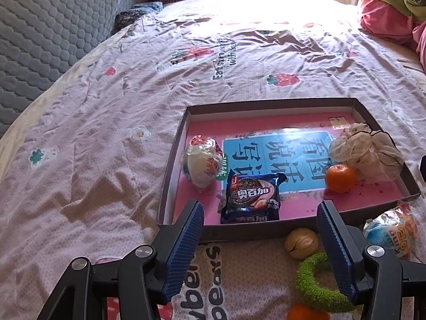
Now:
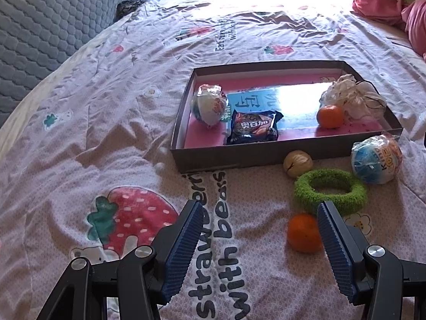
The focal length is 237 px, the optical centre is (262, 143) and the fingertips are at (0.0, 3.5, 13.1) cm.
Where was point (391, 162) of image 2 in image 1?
[406, 245]
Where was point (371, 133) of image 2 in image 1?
[386, 204]
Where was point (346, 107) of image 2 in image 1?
[359, 166]
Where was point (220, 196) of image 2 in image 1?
[213, 280]
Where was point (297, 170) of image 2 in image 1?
[300, 253]
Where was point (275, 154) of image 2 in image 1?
[276, 230]
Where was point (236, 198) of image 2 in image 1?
[232, 281]
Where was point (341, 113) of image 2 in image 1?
[353, 174]
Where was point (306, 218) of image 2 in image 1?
[307, 312]
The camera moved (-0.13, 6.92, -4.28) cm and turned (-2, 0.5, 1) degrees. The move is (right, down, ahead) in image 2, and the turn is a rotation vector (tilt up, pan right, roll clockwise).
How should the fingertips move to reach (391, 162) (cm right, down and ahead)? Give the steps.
Match in image 1: (406, 245)
Lens distortion: too large to triangulate
Depth ≈ 23.1 cm
Right of the camera ≈ 14.2 cm
Down from the camera ≈ 2.1 cm
From the fingertips = (right, down, depth) - fingertips = (14.2, 2.1, 23.1) - (0.0, 3.5, 13.1) = (14.2, -1.4, 10.0) cm
Would closing now pinch that exact spot? no
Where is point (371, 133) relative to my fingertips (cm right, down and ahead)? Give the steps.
Match in image 1: (386, 204)
Lens distortion: too large to triangulate
Depth ≈ 27.6 cm
Right of the camera ≈ 13.8 cm
Down from the camera ≈ -1.3 cm
From the fingertips = (right, down, depth) - fingertips = (13.8, -1.3, 27.6) - (0.0, 3.5, 13.1) = (13.8, -4.8, 14.5) cm
Would closing now pinch that exact spot? no
